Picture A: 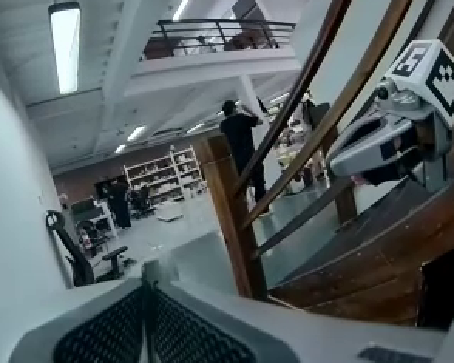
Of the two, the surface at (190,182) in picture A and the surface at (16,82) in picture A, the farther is the surface at (190,182) in picture A.
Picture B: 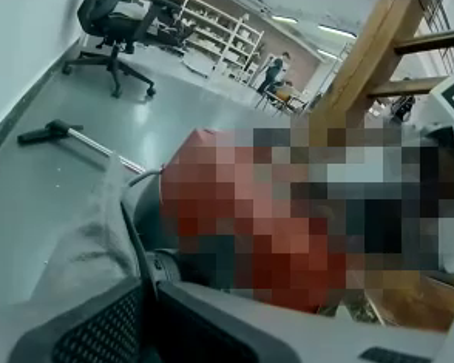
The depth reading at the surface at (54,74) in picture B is 1.03 m.
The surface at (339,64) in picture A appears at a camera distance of 2.00 m.
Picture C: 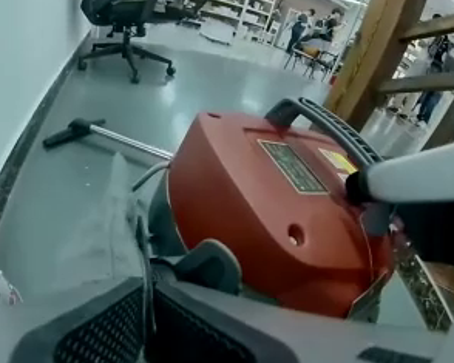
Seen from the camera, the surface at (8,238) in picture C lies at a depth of 0.37 m.
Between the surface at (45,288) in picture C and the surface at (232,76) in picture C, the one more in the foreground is the surface at (45,288) in picture C.
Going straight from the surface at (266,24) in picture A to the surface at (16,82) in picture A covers 5.31 m.
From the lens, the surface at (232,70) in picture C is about 2.23 m away.
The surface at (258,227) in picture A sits 3.44 m from the camera.
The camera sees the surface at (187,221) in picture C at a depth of 0.17 m.
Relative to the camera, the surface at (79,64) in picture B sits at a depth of 1.16 m.
